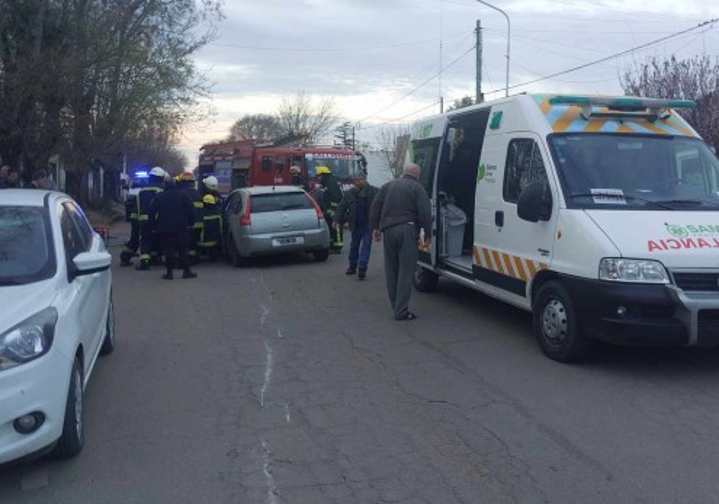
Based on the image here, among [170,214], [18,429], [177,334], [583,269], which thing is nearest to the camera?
[18,429]

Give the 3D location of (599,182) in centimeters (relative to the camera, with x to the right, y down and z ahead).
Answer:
(217, -63, 763)

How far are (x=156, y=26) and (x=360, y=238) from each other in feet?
53.5

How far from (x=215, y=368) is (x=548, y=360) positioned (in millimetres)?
2979

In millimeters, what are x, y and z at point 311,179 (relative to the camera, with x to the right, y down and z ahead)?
(-1411, -2140, 24804)

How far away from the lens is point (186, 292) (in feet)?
40.2

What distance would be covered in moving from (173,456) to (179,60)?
2394 cm

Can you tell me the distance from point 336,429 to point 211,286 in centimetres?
735

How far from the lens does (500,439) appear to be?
5.59m

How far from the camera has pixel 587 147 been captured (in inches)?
310

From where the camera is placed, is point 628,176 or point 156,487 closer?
point 156,487

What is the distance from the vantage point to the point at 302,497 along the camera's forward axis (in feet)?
15.3

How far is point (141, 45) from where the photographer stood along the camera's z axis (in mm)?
26447

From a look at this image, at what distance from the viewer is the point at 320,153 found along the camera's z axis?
86.2 feet

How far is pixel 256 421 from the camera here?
5.99 m

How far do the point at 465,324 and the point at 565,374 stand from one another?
233 centimetres

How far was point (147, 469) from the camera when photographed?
5.07 metres

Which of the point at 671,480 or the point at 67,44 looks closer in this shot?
the point at 671,480

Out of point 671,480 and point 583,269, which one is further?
point 583,269

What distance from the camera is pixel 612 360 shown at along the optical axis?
7.58 meters

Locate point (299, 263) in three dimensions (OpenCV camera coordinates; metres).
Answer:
(-1.11, 0.21, 15.70)

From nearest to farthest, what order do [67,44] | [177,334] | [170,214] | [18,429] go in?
[18,429] < [177,334] < [170,214] < [67,44]

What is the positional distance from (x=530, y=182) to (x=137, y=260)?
36.3ft
